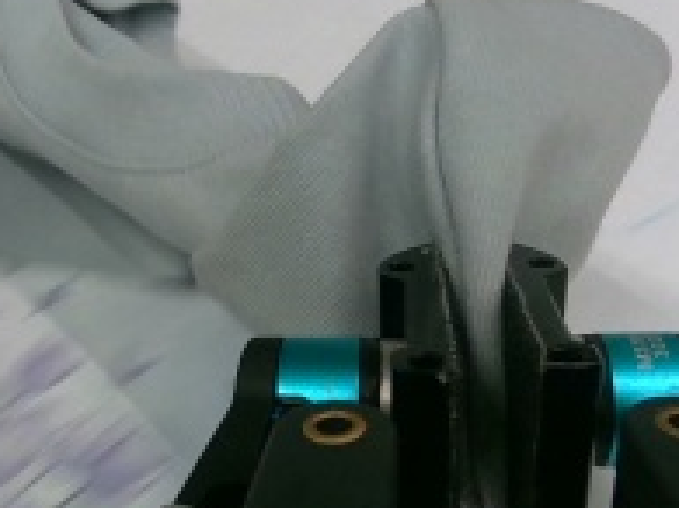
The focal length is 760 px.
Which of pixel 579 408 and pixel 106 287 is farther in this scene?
pixel 106 287

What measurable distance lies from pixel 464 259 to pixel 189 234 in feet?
0.45

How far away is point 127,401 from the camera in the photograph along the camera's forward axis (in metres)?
0.23

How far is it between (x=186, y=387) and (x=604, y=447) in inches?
6.41

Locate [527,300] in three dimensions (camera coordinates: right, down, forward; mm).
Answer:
(23, 6, 92)

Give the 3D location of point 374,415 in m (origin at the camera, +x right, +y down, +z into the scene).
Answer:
(0.003, 0.016, 0.072)

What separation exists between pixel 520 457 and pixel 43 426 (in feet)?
0.58

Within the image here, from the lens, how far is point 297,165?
14.3 centimetres

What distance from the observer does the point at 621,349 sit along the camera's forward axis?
85 millimetres

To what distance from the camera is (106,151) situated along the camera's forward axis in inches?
8.95

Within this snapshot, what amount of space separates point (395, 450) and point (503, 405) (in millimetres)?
32

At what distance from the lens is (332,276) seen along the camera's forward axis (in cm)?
14.5

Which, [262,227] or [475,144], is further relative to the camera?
[262,227]

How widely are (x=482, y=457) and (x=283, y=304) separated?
6.9cm

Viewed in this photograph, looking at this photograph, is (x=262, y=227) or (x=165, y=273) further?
(x=165, y=273)

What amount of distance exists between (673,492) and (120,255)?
0.763 feet

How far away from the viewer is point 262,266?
156 mm

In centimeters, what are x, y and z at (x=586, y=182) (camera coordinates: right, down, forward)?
(4.9, -1.4, 14.8)

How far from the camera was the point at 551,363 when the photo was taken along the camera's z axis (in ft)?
0.26

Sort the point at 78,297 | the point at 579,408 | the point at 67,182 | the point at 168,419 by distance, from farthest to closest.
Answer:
the point at 67,182 > the point at 78,297 > the point at 168,419 > the point at 579,408

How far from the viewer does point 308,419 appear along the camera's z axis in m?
0.07

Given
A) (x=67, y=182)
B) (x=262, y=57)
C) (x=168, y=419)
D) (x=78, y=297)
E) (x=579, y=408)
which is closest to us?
(x=579, y=408)

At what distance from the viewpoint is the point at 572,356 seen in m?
0.08
